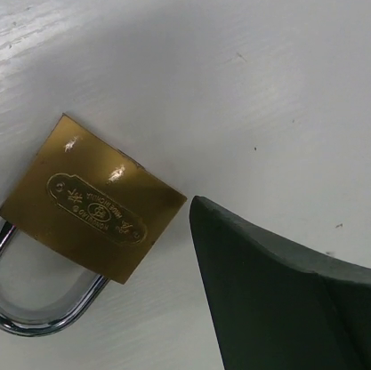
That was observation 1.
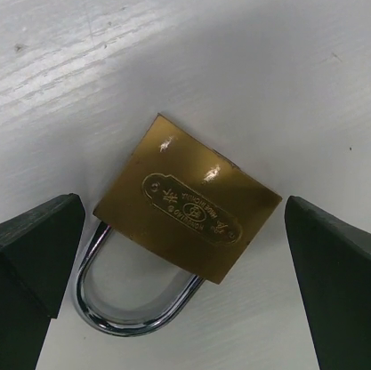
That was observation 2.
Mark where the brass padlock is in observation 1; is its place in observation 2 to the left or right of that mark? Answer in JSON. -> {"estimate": "right"}
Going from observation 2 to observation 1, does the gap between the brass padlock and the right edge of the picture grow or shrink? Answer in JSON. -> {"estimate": "grow"}
